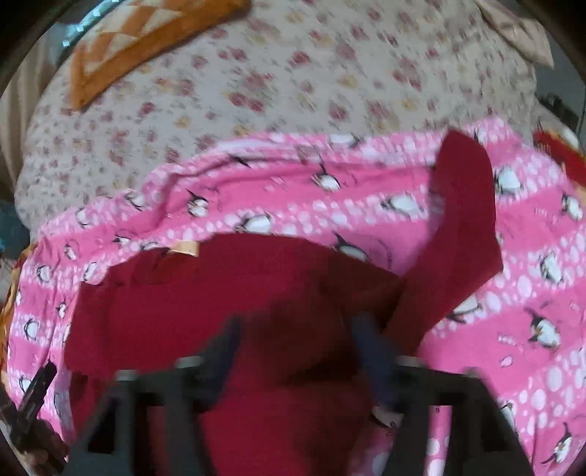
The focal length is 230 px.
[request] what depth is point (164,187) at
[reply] 11 inches
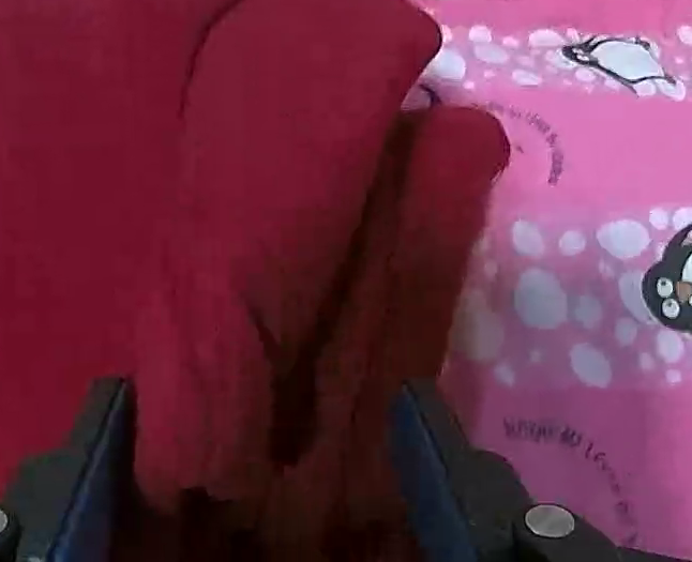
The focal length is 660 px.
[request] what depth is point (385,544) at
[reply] 6 inches
